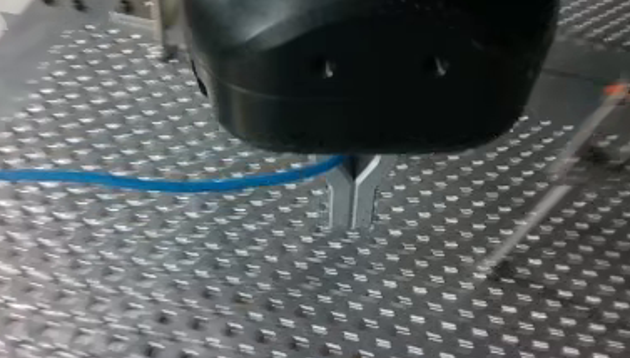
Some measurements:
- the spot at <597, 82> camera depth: 18.9 inches
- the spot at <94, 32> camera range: 17.1 inches
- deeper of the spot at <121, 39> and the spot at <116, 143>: The spot at <121, 39>
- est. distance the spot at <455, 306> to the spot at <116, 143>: 10.4 inches
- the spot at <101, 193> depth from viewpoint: 13.5 inches
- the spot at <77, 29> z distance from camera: 17.1 inches
